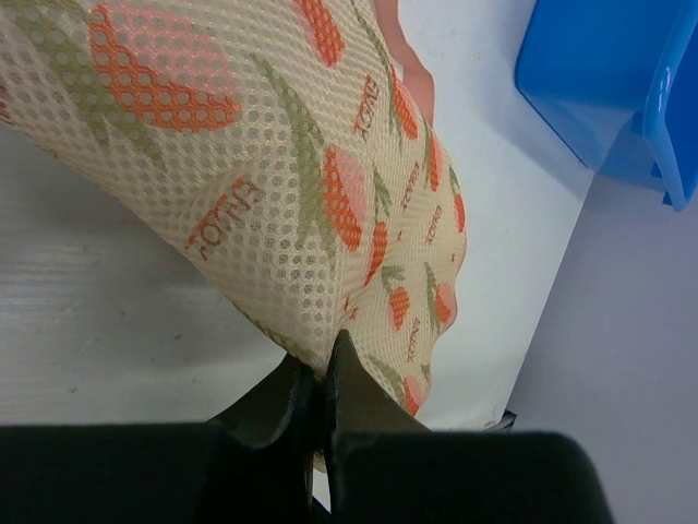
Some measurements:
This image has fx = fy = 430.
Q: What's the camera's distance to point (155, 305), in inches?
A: The depth is 8.1 inches.
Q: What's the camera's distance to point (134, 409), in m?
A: Its depth is about 0.216 meters.
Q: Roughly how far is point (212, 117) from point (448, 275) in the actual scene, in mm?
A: Somewhere around 159 millimeters.
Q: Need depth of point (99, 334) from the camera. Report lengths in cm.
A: Somewhere near 19.1 centimeters.
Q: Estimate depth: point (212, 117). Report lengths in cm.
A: 8.9 centimeters from the camera.
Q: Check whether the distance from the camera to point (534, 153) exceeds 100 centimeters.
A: Nope
